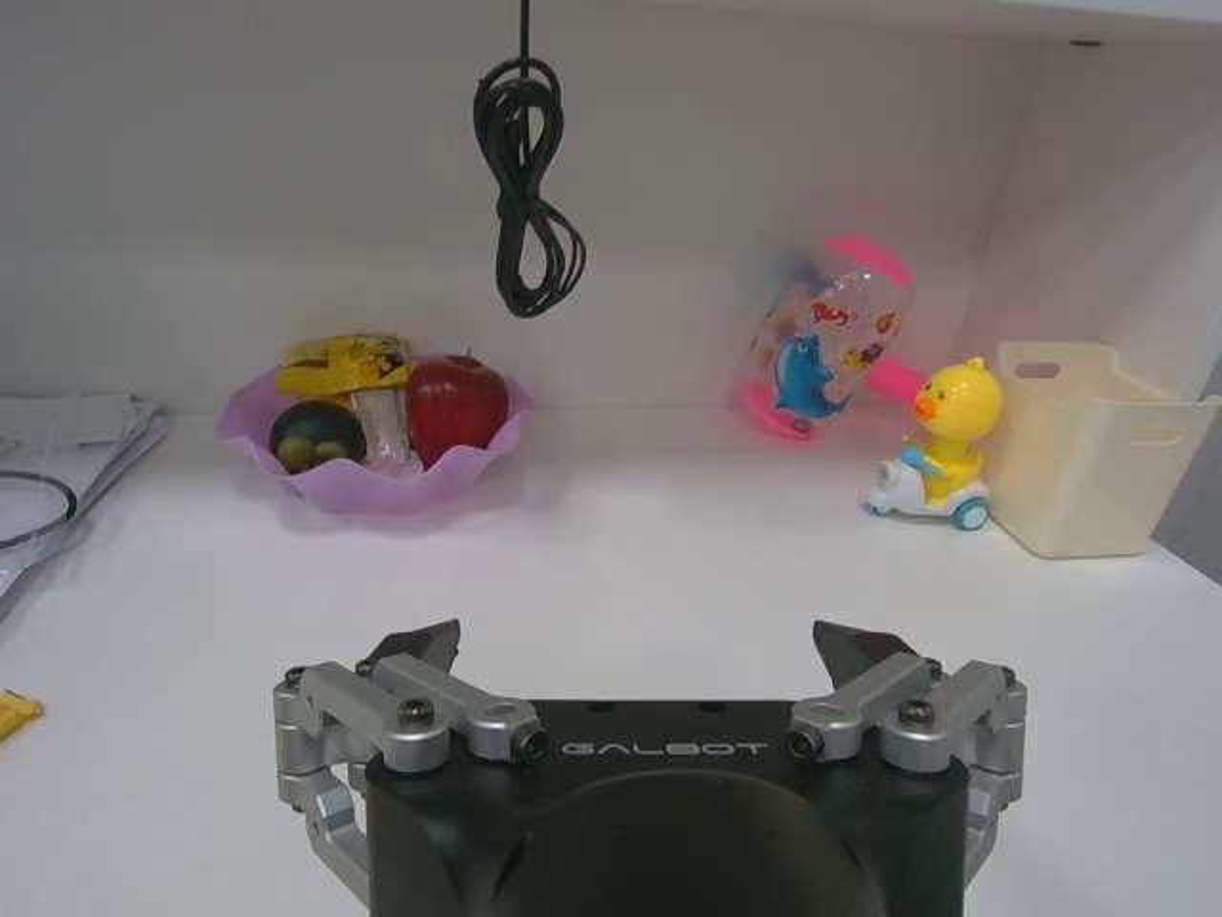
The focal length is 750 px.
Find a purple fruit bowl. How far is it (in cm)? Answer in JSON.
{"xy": [340, 486], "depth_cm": 46.9}
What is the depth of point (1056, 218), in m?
0.606
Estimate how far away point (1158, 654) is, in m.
0.433
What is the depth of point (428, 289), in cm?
61.3
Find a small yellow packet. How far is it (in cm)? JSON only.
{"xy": [319, 367], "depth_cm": 53.0}
